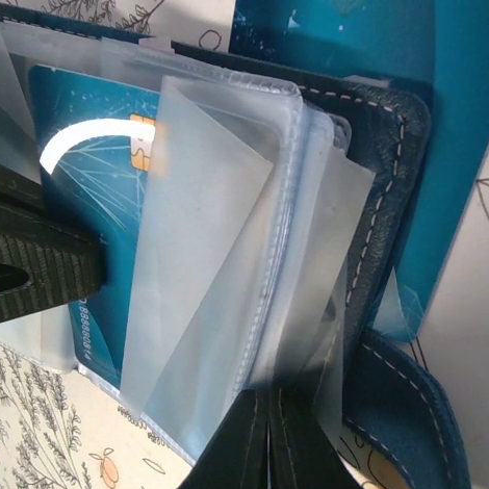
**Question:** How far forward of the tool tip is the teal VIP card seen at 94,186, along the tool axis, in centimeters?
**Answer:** About 2.3 centimeters

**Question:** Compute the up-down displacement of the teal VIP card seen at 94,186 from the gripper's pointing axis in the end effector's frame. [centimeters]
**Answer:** Up: 4.3 centimeters

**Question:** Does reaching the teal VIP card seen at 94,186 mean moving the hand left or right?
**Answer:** Left

